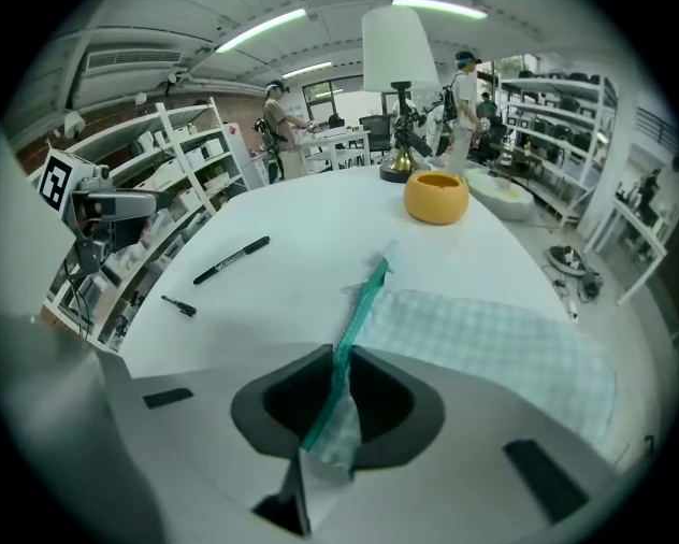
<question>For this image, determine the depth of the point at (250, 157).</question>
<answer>Its depth is about 2.49 m.</answer>
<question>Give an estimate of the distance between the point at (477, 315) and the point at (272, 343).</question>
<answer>~0.19 m</answer>
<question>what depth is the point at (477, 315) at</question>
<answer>0.12 m.</answer>
